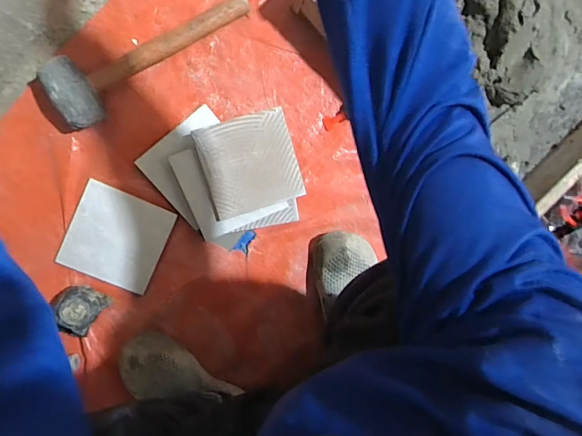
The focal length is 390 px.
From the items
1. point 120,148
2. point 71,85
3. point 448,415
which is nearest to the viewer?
point 448,415

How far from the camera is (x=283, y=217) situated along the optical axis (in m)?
0.671

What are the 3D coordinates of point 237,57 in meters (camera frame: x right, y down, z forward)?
(-0.087, -0.265, 0.645)

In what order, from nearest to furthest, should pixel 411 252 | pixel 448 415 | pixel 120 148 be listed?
pixel 448 415 < pixel 411 252 < pixel 120 148

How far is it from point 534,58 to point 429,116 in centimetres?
53.7

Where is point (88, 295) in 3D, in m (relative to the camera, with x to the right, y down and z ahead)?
(-0.326, 0.125, 0.631)

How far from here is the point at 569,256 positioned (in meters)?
0.740

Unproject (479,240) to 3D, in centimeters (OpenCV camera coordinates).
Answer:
(11.0, 1.3, 22.8)

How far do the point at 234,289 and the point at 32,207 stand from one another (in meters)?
0.360

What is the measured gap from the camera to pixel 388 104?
0.269 meters

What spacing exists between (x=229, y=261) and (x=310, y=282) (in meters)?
0.149

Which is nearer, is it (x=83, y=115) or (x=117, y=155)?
(x=83, y=115)

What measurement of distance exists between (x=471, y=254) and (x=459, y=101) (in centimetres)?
10.6

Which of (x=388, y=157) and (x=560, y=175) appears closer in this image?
(x=388, y=157)

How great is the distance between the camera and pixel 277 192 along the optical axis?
0.639m

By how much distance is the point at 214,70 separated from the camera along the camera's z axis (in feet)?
2.105

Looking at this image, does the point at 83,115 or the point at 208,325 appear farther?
the point at 208,325

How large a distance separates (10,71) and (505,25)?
2.488 feet

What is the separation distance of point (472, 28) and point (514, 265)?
557 millimetres

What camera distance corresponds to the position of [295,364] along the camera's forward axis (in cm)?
71.5

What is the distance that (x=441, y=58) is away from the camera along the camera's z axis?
10.32 inches

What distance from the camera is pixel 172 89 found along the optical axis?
2.103 ft

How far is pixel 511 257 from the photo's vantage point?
222 mm
